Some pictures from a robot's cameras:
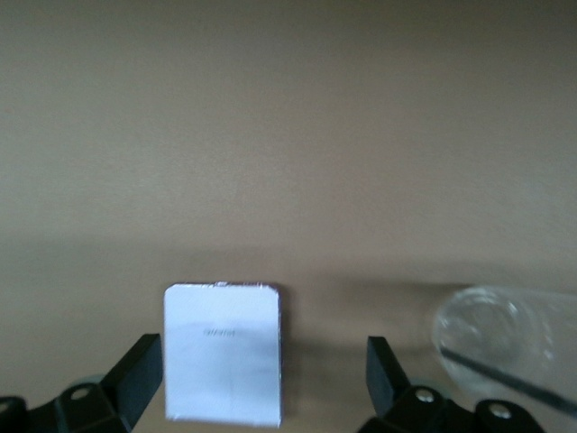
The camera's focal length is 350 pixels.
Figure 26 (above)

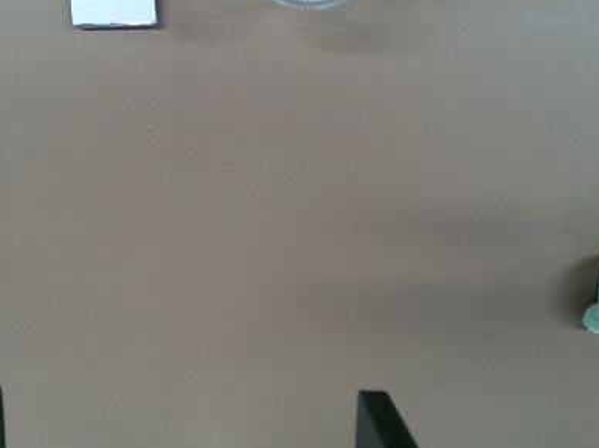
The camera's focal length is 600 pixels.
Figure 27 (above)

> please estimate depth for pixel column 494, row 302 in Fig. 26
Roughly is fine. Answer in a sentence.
Pixel column 494, row 302 in Fig. 26 sits 8 inches from the camera.
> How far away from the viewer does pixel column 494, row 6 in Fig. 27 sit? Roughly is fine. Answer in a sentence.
Looking through the camera, pixel column 494, row 6 in Fig. 27 is about 21 inches away.
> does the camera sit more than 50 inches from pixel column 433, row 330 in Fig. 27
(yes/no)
No
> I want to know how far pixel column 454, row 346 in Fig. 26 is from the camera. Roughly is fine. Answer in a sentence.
From where the picture was taken, pixel column 454, row 346 in Fig. 26 is about 8 inches away.
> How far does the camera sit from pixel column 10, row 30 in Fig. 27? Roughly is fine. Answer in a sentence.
Measured from the camera, pixel column 10, row 30 in Fig. 27 is 20 inches away.
